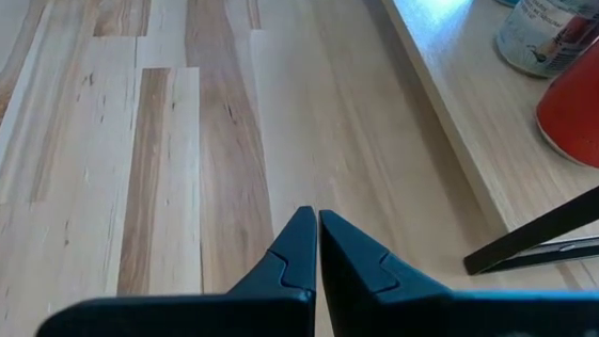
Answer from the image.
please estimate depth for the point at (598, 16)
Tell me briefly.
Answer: About 20.9 centimetres.
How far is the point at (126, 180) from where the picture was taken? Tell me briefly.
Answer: About 21.9 centimetres from the camera.
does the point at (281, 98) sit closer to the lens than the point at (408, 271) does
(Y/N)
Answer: N
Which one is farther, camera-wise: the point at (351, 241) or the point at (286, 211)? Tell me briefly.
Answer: The point at (286, 211) lies farther out.
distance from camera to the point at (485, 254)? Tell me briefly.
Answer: 19.9 centimetres from the camera.
